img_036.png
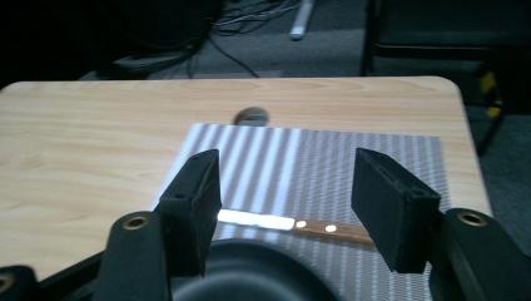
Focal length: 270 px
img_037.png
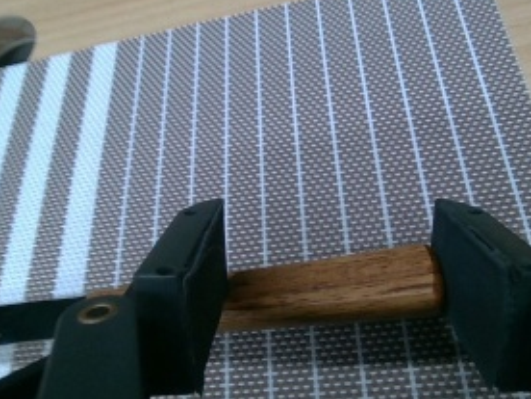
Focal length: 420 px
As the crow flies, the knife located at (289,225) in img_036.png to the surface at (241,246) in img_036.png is five centimetres.
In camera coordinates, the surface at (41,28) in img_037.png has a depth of twenty-one centimetres.
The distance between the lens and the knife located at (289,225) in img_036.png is twenty-seven centimetres.
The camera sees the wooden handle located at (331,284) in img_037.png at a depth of nine centimetres.
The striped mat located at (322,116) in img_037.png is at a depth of fifteen centimetres.
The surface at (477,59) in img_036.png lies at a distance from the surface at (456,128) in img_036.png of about sixty-two centimetres.
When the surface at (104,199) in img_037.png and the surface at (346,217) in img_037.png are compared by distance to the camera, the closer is the surface at (346,217) in img_037.png.
